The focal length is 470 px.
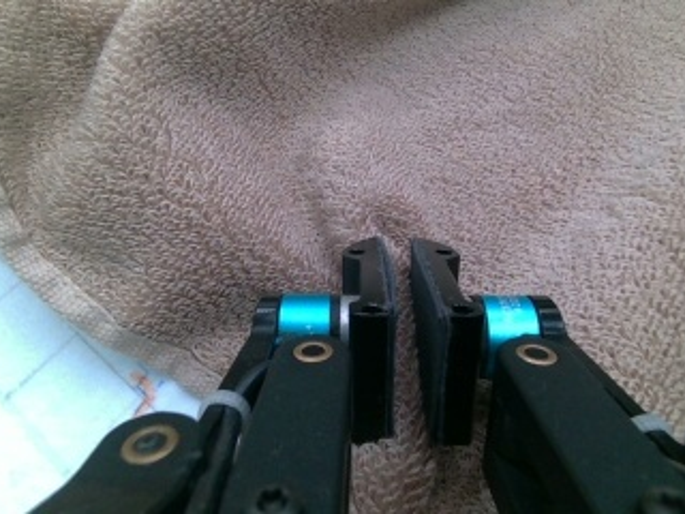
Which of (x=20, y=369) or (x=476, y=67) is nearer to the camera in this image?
(x=20, y=369)

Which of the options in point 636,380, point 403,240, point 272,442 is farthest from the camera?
point 403,240

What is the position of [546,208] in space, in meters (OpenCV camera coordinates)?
(0.051, -0.012, 0.115)

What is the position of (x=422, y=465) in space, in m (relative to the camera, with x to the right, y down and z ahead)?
(0.015, 0.038, 0.083)

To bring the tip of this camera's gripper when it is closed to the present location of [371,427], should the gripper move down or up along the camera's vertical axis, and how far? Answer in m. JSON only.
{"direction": "down", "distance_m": 0.022}

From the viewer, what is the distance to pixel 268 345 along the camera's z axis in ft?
0.26

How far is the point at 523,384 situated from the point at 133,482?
0.05m

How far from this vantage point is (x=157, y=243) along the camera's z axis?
9.6 centimetres

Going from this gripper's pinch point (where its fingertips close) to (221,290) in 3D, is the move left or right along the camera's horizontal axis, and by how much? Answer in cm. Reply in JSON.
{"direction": "left", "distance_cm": 3.7}

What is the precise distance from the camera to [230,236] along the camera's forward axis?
98mm

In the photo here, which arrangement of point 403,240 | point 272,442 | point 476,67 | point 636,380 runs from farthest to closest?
1. point 476,67
2. point 403,240
3. point 636,380
4. point 272,442

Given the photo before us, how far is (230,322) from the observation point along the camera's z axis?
97mm

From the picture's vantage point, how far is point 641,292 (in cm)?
9.4

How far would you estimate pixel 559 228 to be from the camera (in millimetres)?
109

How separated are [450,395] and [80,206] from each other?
8.2 cm

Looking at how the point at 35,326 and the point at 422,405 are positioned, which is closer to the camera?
the point at 422,405

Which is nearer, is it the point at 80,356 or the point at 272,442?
the point at 272,442

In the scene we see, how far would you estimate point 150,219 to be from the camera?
0.318 feet

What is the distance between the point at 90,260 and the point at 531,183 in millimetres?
107

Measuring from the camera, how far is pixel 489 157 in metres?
0.13

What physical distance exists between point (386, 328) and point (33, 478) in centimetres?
8.4

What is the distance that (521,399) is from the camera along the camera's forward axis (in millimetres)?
62

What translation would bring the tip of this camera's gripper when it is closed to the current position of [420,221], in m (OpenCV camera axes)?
(0.007, -0.016, 0.000)

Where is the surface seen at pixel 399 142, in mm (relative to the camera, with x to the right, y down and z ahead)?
(17, -33, 135)

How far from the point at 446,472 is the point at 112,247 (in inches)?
3.11

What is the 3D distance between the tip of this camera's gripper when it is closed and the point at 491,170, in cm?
4.5

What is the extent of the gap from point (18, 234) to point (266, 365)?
0.212 feet
